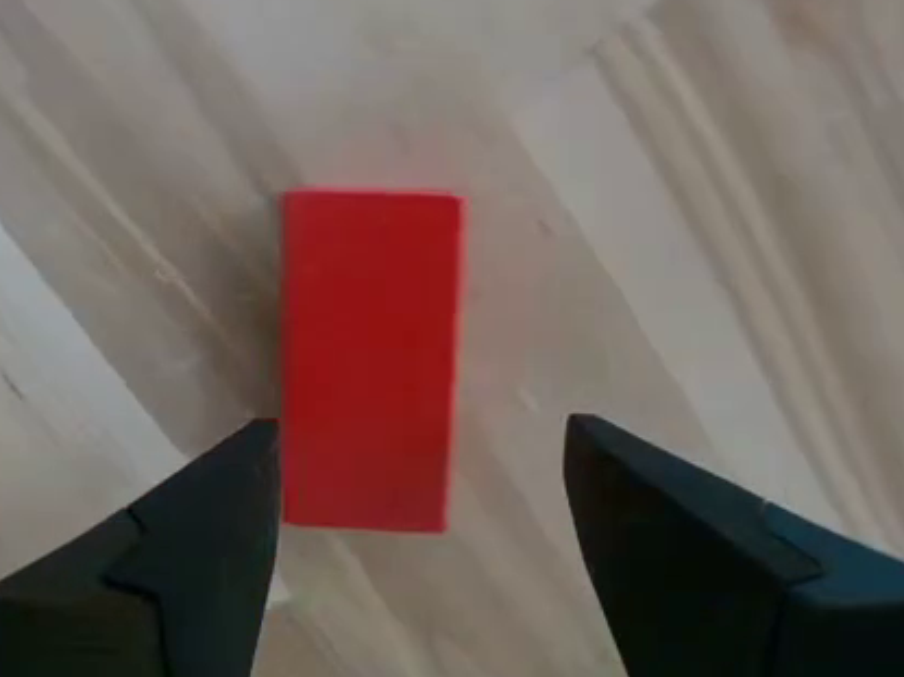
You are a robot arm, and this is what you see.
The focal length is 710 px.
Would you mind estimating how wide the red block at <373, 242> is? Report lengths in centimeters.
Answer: It measures about 3.0 cm.
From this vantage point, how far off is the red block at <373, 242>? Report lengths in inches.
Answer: It's about 4.7 in away.
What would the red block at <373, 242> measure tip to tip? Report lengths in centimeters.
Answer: It comes to about 6.0 cm.
